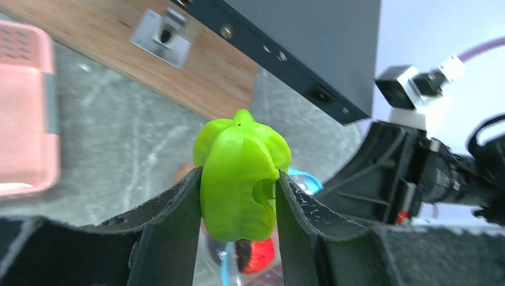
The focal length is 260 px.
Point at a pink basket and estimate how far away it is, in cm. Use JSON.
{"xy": [28, 101], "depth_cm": 35.5}
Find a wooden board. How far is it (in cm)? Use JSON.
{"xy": [92, 25], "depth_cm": 43.5}
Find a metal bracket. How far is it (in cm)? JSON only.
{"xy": [165, 33], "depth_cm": 46.6}
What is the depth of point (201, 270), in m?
0.425
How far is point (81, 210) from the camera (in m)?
0.355
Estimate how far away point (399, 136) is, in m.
0.240
